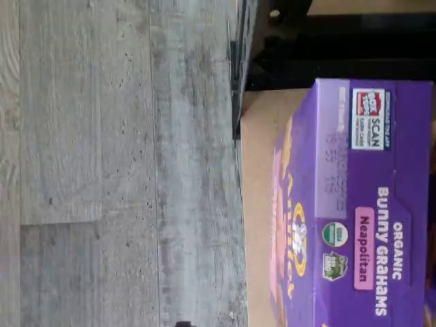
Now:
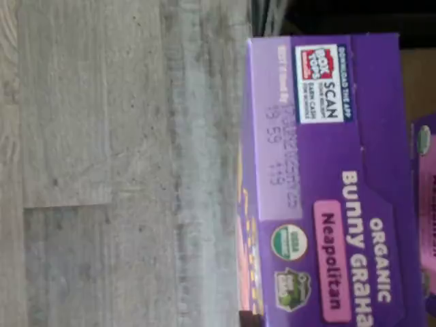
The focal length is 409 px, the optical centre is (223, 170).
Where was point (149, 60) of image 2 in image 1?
[139, 91]
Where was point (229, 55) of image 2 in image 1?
[211, 88]
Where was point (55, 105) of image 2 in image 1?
[52, 131]
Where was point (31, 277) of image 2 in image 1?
[25, 289]
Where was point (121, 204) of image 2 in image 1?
[110, 221]
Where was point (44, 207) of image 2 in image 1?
[39, 224]
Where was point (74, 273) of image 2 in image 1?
[65, 285]
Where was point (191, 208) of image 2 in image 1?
[174, 224]
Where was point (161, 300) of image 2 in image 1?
[145, 310]
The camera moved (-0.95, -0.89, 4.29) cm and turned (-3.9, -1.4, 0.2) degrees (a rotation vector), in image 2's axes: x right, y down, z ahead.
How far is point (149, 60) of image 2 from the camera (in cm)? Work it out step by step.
Match in image 1: (139, 91)
Lens distortion: small
Corrected for the turn = (139, 91) rotated by (3.9, 1.4, -0.2) degrees = (148, 62)
Shift in y = 62 - 60 = 2 px, too small to triangulate
Depth by eye ≈ 40.1 cm
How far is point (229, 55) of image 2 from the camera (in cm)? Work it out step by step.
Match in image 1: (211, 88)
Lens distortion: small
Corrected for the turn = (211, 88) rotated by (3.9, 1.4, -0.2) degrees = (221, 59)
Shift in x = 221 - 229 = -8 px, too small to triangulate
Depth by eye ≈ 40.1 cm
